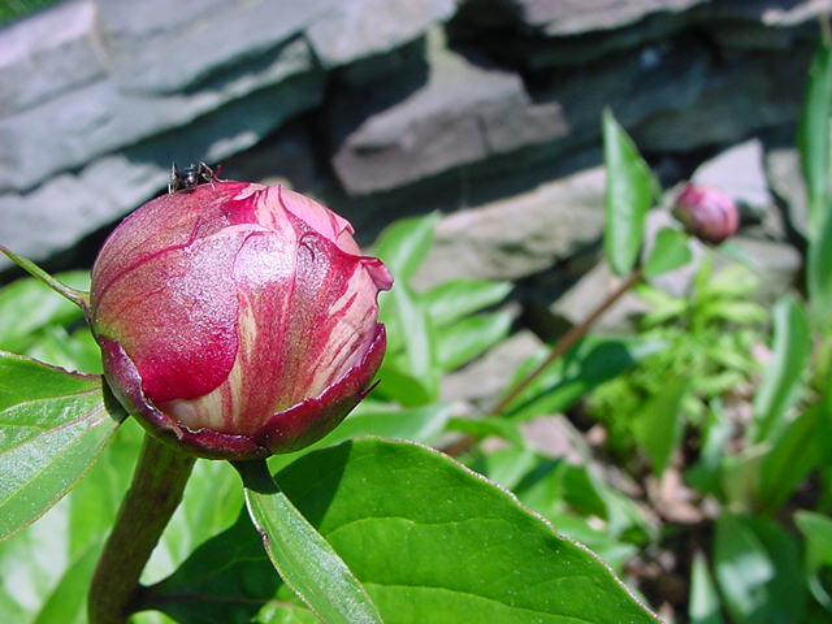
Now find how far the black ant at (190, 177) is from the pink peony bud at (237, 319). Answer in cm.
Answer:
2.9 cm
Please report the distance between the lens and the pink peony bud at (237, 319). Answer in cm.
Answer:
17.7 cm
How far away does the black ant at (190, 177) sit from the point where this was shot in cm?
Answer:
19.5 cm
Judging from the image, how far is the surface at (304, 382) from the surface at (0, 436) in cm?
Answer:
4.1 cm
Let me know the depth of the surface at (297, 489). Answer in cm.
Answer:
20.3 cm
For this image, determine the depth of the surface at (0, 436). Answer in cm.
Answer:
17.8 cm
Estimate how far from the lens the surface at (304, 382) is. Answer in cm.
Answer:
18.0 cm
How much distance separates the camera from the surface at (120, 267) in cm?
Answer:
18.1 cm
